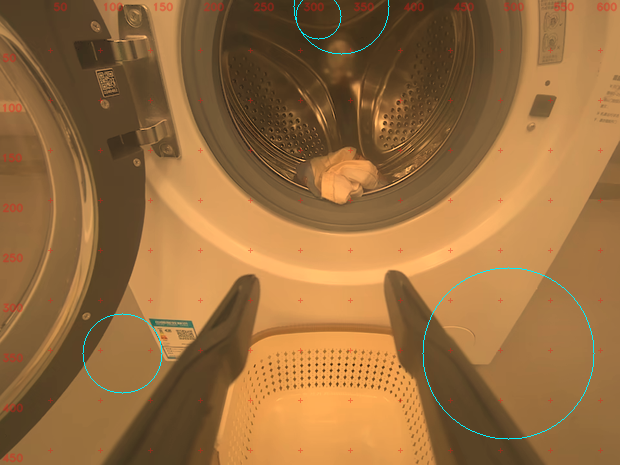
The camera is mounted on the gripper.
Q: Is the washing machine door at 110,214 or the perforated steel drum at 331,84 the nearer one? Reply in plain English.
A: The washing machine door, I think.
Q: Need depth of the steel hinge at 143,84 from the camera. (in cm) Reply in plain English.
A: The steel hinge at 143,84 sits about 29.4 centimetres away.
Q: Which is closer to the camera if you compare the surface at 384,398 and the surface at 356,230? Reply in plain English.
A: Looks like the surface at 356,230.
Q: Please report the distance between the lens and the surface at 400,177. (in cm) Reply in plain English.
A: The surface at 400,177 sits about 42.3 centimetres away.
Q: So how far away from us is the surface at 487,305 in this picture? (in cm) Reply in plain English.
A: That's 44.9 centimetres.
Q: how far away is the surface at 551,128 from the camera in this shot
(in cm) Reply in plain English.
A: Around 30.8 centimetres.
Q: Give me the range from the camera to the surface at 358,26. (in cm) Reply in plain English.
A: 50.9 centimetres, roughly.
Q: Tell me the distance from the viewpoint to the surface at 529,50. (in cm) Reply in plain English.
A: 27.0 centimetres or so.
